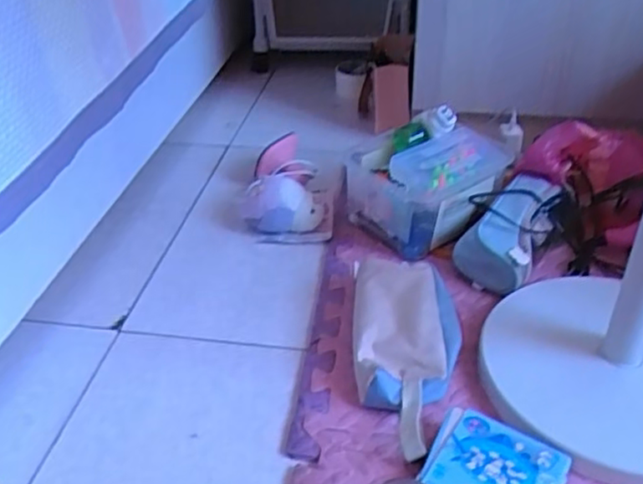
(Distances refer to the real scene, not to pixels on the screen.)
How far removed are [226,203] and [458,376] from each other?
0.49 m

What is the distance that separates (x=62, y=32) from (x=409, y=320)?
519mm

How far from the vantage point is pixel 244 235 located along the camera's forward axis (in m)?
1.00

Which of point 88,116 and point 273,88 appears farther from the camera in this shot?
point 273,88

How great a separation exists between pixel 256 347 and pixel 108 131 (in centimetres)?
33.9

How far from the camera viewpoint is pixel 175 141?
126.5 centimetres

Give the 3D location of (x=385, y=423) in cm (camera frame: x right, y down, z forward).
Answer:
(6.6, 18.6, 68.4)

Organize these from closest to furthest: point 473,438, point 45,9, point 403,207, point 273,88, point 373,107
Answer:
point 473,438, point 45,9, point 403,207, point 373,107, point 273,88

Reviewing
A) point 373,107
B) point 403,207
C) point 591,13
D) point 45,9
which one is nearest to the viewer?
point 45,9

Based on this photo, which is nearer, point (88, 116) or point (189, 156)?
point (88, 116)

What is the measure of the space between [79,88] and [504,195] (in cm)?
55.7

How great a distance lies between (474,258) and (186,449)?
1.404ft

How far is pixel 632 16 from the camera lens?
1043 millimetres

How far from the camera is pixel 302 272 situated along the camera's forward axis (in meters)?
0.93

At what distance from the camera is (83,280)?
36.90 inches

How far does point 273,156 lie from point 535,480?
0.71m

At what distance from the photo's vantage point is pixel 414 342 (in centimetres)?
71.9

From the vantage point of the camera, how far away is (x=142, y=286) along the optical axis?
924 mm

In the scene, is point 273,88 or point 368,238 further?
point 273,88

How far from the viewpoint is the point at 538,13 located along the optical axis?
108.2 cm

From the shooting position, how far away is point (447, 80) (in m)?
1.20

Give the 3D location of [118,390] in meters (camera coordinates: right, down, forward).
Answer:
(-0.229, 0.167, 0.748)

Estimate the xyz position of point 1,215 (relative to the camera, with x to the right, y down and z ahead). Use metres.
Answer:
(-0.308, -0.025, 0.636)
